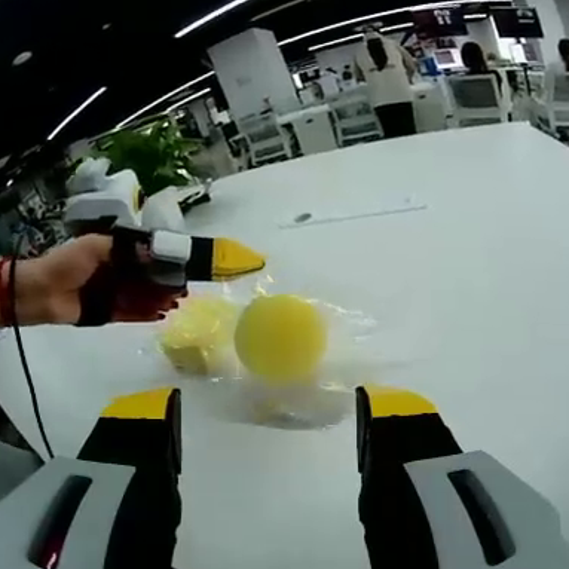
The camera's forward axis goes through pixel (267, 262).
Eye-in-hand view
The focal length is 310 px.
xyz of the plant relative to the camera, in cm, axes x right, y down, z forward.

(-31.1, -28.3, 77.2)

